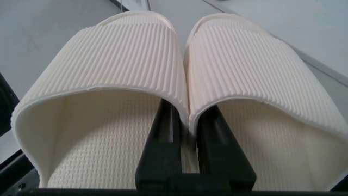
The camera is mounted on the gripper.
Point x=60, y=45 has a depth from the camera of 138 centimetres.
Comparing point x=91, y=13 and point x=336, y=81, the more distant object is point x=91, y=13.
The camera is separated from point x=43, y=141 by 12 centimetres.
The 3D distance between point x=43, y=141 and point x=91, y=13 comes to 166 centimetres.
